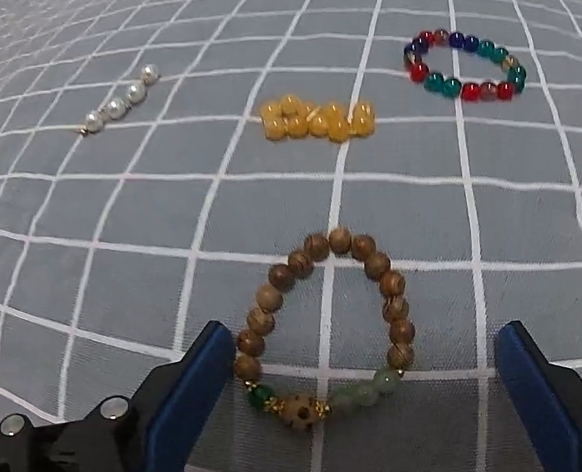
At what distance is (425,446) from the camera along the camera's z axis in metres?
0.102

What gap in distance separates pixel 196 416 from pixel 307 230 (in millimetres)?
76

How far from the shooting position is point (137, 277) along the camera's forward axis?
0.477ft

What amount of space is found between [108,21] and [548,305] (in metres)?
0.367

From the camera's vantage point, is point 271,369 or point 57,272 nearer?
point 271,369

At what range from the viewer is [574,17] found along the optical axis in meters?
0.211

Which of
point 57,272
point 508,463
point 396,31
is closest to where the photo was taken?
point 508,463

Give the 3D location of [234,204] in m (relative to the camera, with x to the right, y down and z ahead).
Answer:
(-0.022, -0.012, 0.154)

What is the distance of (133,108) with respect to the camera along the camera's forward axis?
8.06 inches

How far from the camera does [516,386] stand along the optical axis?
0.087m

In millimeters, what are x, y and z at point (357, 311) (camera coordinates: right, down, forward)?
(21, 24, 125)

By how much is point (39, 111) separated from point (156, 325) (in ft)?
0.637

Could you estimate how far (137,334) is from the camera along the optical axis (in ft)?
0.441

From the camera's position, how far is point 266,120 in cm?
17.4

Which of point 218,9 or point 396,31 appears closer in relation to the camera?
point 396,31

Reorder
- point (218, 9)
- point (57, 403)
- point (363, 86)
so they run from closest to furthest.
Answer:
point (57, 403) < point (363, 86) < point (218, 9)

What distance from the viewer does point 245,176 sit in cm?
16.1

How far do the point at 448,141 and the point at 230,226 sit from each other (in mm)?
96

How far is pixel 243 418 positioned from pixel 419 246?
0.269ft

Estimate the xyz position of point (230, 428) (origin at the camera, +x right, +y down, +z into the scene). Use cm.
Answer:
(-2.1, 6.0, 11.5)

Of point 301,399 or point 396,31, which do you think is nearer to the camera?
point 301,399

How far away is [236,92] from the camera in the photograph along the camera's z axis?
194 mm

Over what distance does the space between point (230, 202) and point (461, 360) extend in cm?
10.2
